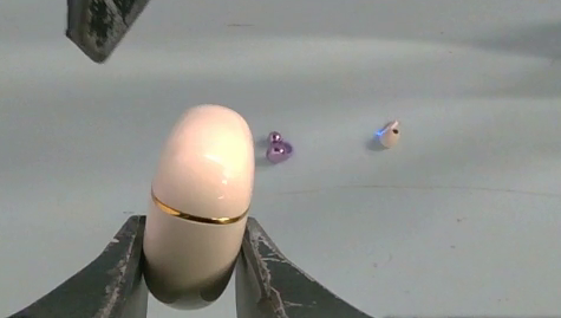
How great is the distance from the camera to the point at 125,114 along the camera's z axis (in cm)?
48.7

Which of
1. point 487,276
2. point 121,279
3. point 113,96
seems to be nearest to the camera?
point 121,279

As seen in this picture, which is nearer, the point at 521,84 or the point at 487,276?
the point at 487,276

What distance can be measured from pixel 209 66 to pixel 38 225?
0.229 meters

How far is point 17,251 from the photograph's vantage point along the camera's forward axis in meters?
0.412

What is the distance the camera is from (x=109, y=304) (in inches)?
3.19

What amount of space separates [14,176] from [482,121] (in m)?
0.437

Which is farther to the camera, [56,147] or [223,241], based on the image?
[56,147]

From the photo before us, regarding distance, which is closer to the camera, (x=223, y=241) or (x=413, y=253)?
(x=223, y=241)

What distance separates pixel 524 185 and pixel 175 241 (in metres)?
0.423

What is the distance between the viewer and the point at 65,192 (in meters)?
0.442

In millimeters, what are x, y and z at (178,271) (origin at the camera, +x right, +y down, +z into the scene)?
(-22, 24, 108)

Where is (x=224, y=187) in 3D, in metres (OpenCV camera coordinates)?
(-0.012, 0.006, 0.106)

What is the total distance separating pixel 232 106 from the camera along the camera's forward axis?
1.624 ft

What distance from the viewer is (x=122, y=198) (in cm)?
44.1

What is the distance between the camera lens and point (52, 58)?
52.0cm

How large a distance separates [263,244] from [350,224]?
0.326 meters

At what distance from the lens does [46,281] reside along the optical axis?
0.400 meters

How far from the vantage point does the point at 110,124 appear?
481 mm

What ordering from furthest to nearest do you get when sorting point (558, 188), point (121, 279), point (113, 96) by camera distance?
point (113, 96) → point (558, 188) → point (121, 279)

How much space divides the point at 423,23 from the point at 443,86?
0.083m

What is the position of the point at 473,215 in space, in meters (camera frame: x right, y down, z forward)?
(0.156, 0.047, 0.447)

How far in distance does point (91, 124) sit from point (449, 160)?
33.4cm
